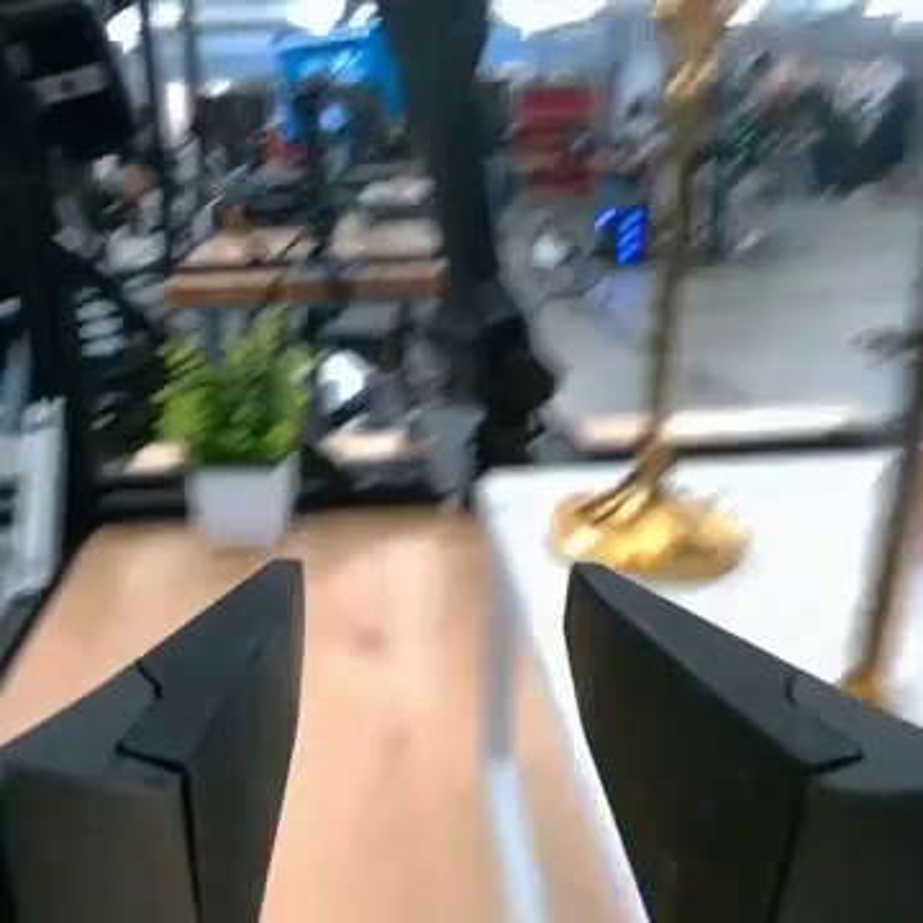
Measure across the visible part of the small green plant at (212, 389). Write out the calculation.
True size ≈ 10.6 cm
Edge pixels: (160, 389), (306, 389)
Size in the image = 306 - 160 = 146 px
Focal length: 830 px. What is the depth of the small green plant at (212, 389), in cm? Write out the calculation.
Distance from the camera = focal length × true size / size in the image = 830 × 10.6 / 146 = 60.3 cm
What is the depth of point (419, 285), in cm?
182.6
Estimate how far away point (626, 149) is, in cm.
546.5
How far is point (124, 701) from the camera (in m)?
0.07
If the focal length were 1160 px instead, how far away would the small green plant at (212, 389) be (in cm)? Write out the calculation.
Distance from the camera = focal length × true size / size in the image = 1160 × 10.6 / 146 = 84.2 cm
